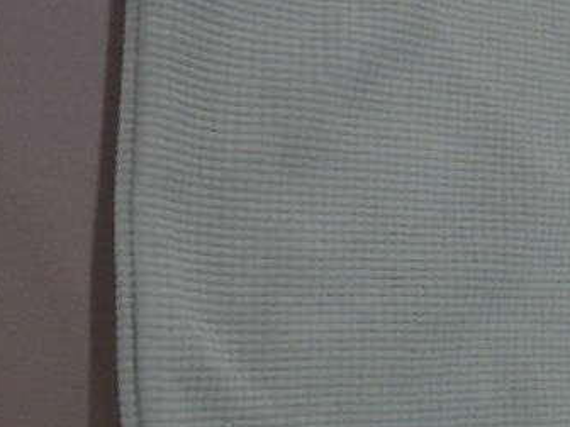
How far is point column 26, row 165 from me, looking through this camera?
About 144 millimeters.
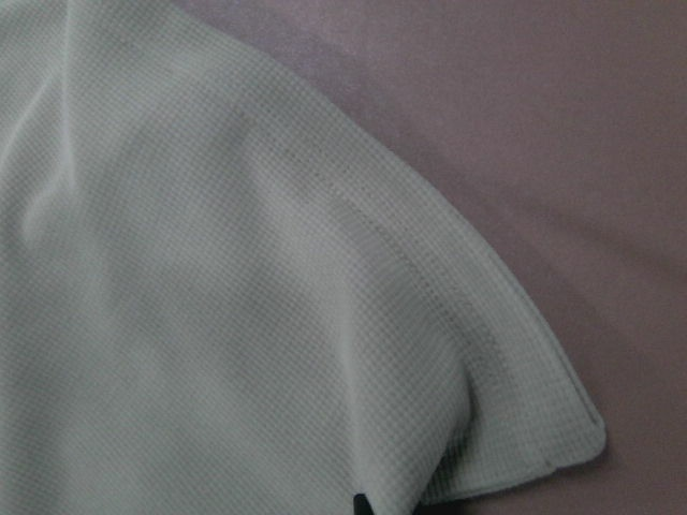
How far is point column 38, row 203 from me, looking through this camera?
About 190 millimeters.
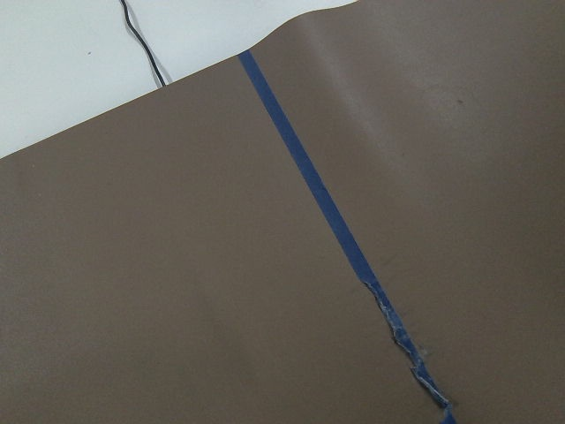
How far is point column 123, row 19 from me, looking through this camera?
About 482 millimeters.
